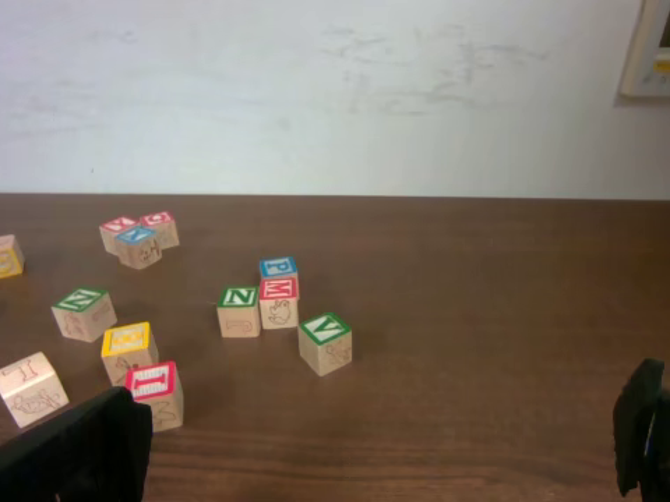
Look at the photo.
1. Pick the nearer of the point at (356, 466) and the point at (367, 155).
1) the point at (367, 155)
2) the point at (356, 466)
2
2. Compute the depth difference, the point at (169, 144) minus the point at (614, 292).
1) 181 millimeters
2) 86 millimeters
3) 383 millimeters
4) 41 millimeters
1
3. What's the range from the camera to the point at (272, 109)?
1) 1039 millimeters
2) 318 millimeters
3) 176 millimeters
4) 575 millimeters
4
4. Which of these two is further from the camera: the point at (592, 328), the point at (552, 393)?
1) the point at (592, 328)
2) the point at (552, 393)
1
5. Find the distance between the point at (356, 466) and the point at (169, 144).
1) 861 millimeters
2) 485 millimeters
3) 273 millimeters
4) 154 millimeters
2
